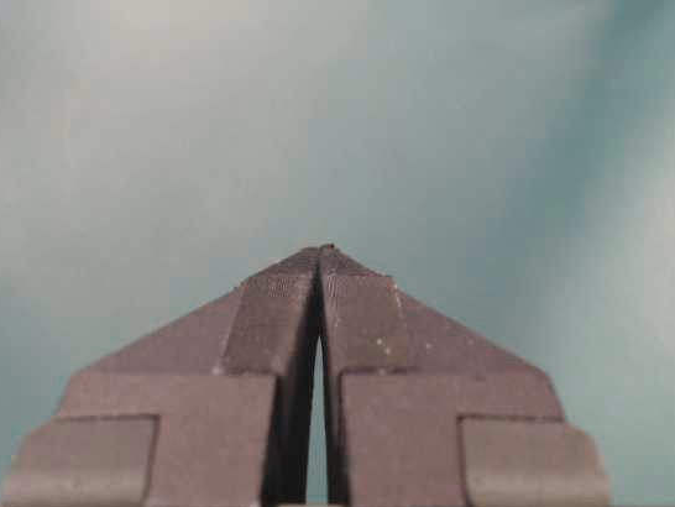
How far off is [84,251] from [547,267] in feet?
0.484

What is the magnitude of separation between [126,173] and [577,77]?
0.181 m

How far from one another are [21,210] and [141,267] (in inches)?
1.65

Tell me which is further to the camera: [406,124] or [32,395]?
[406,124]

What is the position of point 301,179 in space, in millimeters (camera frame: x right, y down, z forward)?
(-12, -25, 271)

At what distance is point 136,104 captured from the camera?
0.278m

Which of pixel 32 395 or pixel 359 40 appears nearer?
pixel 32 395

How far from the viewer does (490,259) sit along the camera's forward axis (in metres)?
0.265

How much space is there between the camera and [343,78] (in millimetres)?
304

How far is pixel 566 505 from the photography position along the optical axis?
0.232 ft

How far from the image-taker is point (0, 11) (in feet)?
0.962

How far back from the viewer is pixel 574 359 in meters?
0.248

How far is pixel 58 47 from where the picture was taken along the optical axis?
0.944 ft

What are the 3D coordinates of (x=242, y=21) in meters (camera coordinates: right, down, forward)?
(-0.037, -0.090, 0.313)

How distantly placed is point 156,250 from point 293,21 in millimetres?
123

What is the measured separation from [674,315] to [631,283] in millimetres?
17

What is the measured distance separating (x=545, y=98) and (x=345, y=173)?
92mm

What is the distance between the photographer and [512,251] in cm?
26.8

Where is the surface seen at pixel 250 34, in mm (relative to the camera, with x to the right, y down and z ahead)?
(-34, -84, 310)

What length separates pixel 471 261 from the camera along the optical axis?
263 millimetres
